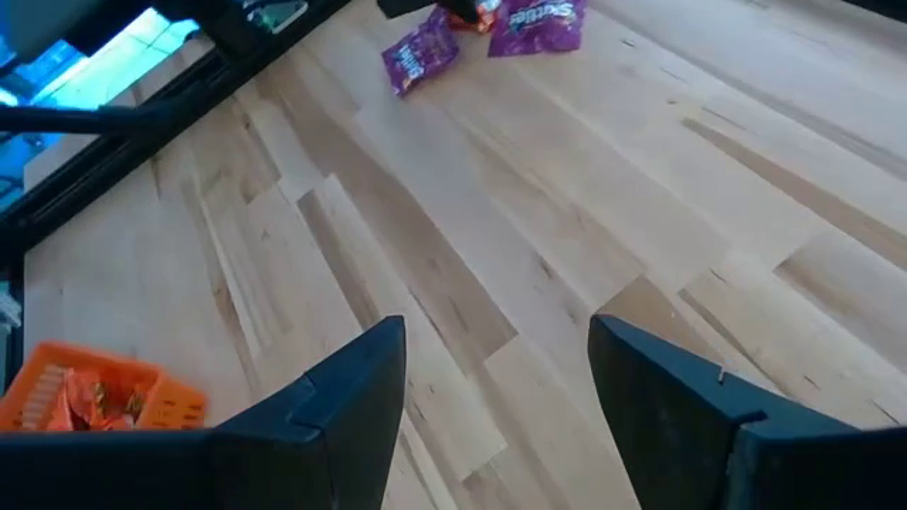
Operator: How much reach is still needed along the approach axis to get level with the orange bucket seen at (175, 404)?
Robot: 165 millimetres
Operator: how much sideways and how much vertical for the gripper to target the purple packet seen at (540, 23)
Robot: right 54 millimetres / up 107 millimetres
Operator: In the gripper's own frame, what is the left/right and up/down move toward the orange bucket?
Robot: left 212 millimetres / down 150 millimetres
